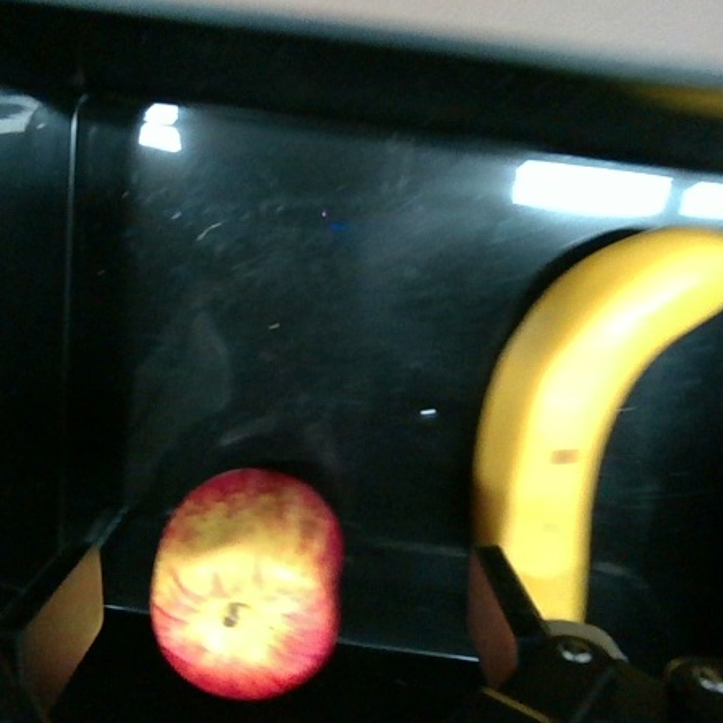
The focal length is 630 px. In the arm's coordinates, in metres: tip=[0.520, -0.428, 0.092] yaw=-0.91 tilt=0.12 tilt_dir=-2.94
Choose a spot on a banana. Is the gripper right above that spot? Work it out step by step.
Banana: at (586, 342)
Where the gripper would land: (310, 448)
Error right in the image ≈ 0.093 m
Error up in the image ≈ 0.052 m
Image right, in the arm's axes = (cos(yaw), sin(yaw)) = (cos(-0.91), sin(-0.91)) = (0.614, -0.790)
Image up, in the arm's axes = (-sin(yaw), cos(yaw)) = (0.790, 0.614)
Move = error right × image right + error up × image up = 0.093 × (0.614, -0.790) + 0.052 × (0.790, 0.614) = (0.098, -0.042) m
New position = tip + move = (0.520, -0.428) + (0.098, -0.042) = (0.618, -0.470) m
Distance to move = √(0.098² + (-0.042)²) = 0.107 m
Lined up (within 0.02 m)? 0.107 ≥ 0.02, so no
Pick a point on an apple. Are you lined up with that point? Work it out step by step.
Apple: at (245, 592)
Where the gripper would land: (310, 448)
Error right in the image ≈ -0.017 m
Error up in the image ≈ -0.024 m
Image right, in the arm's axes = (cos(yaw), sin(yaw)) = (cos(-0.91), sin(-0.91)) = (0.614, -0.790)
Image up, in the arm's axes = (-sin(yaw), cos(yaw)) = (0.790, 0.614)
Move = error right × image right + error up × image up = -0.017 × (0.614, -0.790) + (-0.024) × (0.790, 0.614) = (-0.029, -0.001) m
New position = tip + move = (0.520, -0.428) + (-0.029, -0.001) = (0.491, -0.429) m
Distance to move = √((-0.029)² + (-0.001)²) = 0.029 m
Lined up (within 0.02 m)? 0.029 ≥ 0.02, so no
